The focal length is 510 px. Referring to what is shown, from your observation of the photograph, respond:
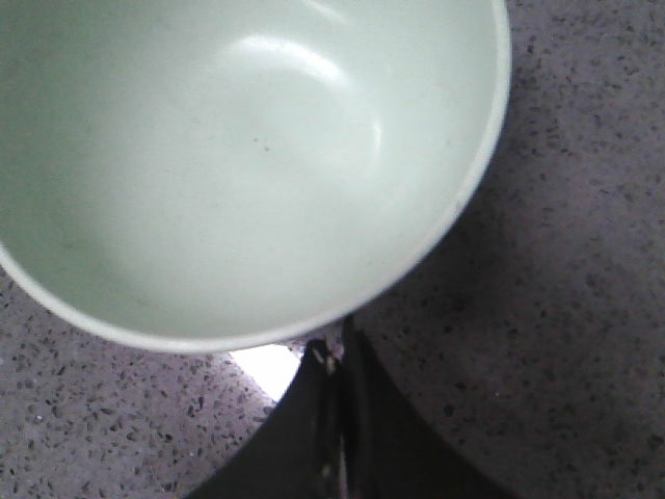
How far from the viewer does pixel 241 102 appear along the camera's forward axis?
0.581ft

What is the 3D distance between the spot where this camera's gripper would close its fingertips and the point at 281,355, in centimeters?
5.0

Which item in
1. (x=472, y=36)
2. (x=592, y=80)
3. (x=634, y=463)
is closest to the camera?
(x=472, y=36)

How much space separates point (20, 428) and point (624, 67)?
0.755 ft

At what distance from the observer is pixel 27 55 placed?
14.1 cm

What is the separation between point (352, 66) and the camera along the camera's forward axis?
17.0cm

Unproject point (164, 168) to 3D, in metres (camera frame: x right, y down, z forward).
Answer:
(-0.054, -0.022, 0.168)

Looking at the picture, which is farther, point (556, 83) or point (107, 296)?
point (556, 83)

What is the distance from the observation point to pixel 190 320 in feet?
0.404

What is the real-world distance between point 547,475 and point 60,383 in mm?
153

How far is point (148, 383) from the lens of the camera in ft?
0.546

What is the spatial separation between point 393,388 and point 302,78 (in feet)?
0.392

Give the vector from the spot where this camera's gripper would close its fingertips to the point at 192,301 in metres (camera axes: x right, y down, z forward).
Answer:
(-0.040, -0.015, 0.021)

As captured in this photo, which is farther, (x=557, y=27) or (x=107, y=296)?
(x=557, y=27)

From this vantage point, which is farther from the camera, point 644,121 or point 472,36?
point 644,121

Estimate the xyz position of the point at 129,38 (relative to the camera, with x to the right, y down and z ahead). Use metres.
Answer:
(-0.064, -0.063, 0.164)

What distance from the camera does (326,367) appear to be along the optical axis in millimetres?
97

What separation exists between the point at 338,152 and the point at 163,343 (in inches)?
3.45

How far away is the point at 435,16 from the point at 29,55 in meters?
0.111

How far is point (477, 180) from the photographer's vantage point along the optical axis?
4.13 inches

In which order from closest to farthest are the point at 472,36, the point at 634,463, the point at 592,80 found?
the point at 472,36
the point at 634,463
the point at 592,80

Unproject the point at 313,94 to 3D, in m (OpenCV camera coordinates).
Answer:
(-0.005, -0.049, 0.174)

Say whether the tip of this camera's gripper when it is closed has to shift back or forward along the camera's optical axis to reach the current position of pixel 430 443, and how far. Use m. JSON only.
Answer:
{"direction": "back", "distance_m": 0.044}

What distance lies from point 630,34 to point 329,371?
155mm

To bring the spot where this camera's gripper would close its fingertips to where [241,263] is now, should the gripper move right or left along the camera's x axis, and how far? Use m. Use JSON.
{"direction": "left", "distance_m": 0.030}

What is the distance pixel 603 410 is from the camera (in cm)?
14.8

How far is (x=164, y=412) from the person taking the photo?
0.537ft
